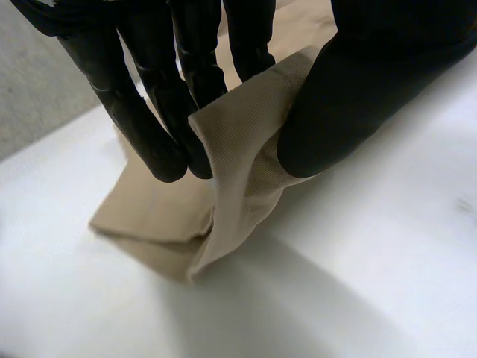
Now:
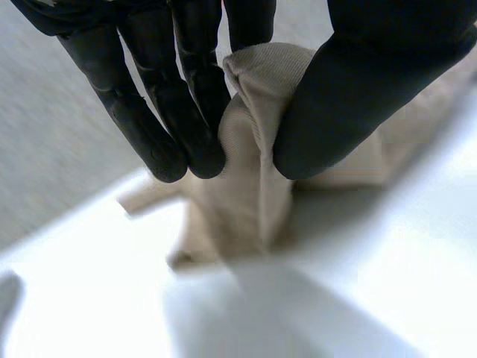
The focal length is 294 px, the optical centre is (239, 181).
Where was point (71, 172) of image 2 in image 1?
[25, 102]
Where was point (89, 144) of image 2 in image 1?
[43, 71]
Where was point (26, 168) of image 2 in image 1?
out of view
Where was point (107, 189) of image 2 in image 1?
[68, 122]
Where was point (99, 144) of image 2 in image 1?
[55, 72]
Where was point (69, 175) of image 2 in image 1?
[23, 105]
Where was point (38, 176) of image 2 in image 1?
out of view
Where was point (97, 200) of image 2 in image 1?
[57, 133]
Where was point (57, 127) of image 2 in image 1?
[2, 49]
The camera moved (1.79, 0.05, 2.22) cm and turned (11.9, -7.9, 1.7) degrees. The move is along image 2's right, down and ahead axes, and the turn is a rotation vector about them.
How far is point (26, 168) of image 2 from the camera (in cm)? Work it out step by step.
Match in image 1: out of view, so can't triangulate
Depth by eye ≈ 56.7 cm
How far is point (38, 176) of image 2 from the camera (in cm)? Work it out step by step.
Match in image 1: out of view, so can't triangulate
Depth by eye ≈ 57.8 cm
